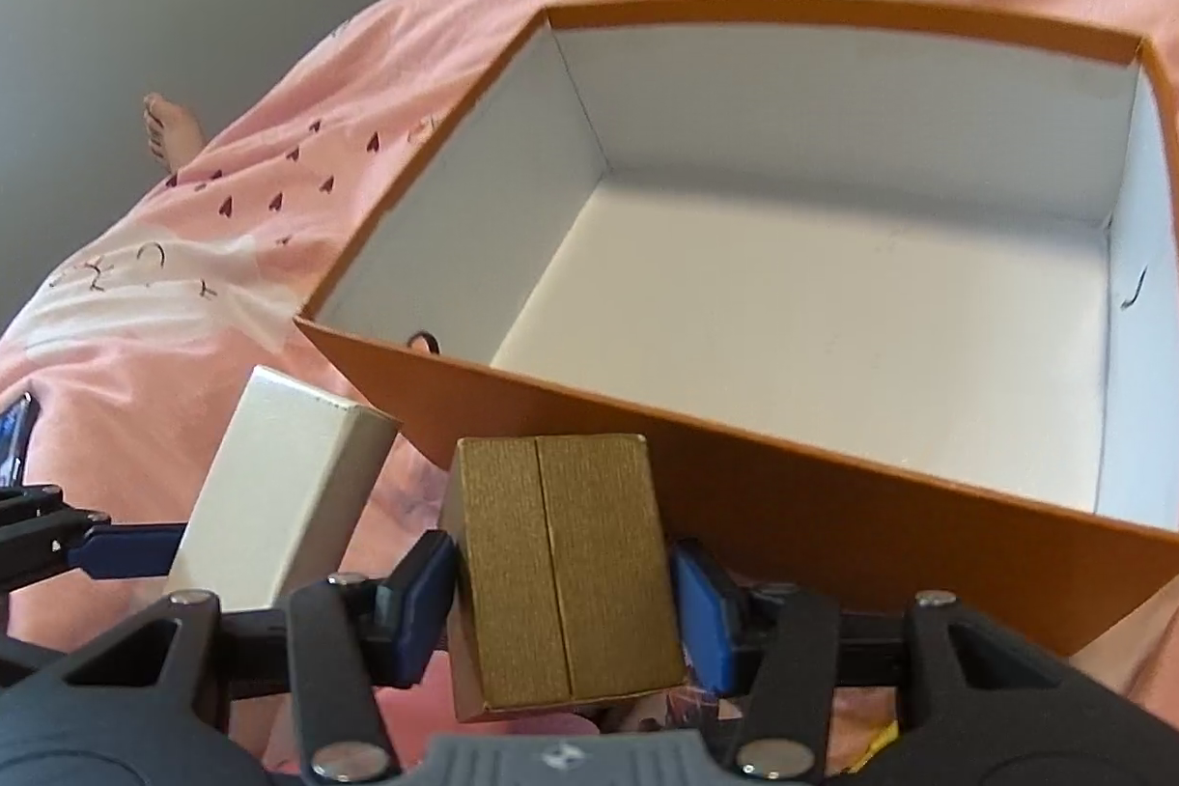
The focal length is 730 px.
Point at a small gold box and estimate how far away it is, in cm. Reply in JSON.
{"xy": [564, 603], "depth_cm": 12.7}
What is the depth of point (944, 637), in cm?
7.4
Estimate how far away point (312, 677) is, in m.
0.071
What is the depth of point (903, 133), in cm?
30.6
